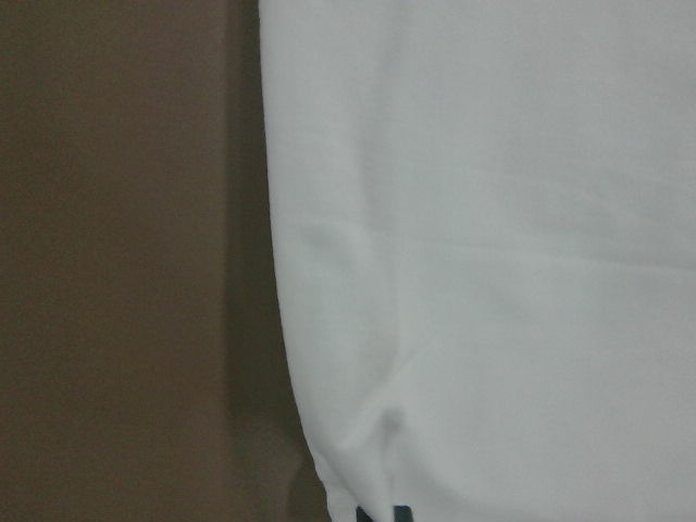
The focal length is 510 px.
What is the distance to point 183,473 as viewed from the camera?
16.5 centimetres

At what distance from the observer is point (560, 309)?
0.195 meters

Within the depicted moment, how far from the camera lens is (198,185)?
0.160 metres

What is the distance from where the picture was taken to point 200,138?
0.159 m

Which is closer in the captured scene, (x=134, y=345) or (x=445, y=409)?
(x=134, y=345)

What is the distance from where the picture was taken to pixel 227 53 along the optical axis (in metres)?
0.160

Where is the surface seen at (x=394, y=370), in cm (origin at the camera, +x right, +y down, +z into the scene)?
(1.6, 3.6, 17.2)

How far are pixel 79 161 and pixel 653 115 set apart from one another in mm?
208

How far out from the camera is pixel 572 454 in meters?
0.200

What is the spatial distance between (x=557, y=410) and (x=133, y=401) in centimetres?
15.5

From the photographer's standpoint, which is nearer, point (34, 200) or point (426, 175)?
point (34, 200)

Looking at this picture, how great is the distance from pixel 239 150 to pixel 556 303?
0.425 feet

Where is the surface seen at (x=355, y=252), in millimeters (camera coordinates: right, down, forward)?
(2, -4, 171)

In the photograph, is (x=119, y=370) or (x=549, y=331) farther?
(x=549, y=331)

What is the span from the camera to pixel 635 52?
0.641 ft

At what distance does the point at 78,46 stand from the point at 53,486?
0.135 m

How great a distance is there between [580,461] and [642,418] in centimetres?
3.3

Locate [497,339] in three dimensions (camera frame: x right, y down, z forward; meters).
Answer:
(0.056, 0.028, 0.190)

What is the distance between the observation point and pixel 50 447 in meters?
0.155

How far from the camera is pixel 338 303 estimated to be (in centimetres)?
16.5

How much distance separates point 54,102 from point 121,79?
2.0 cm
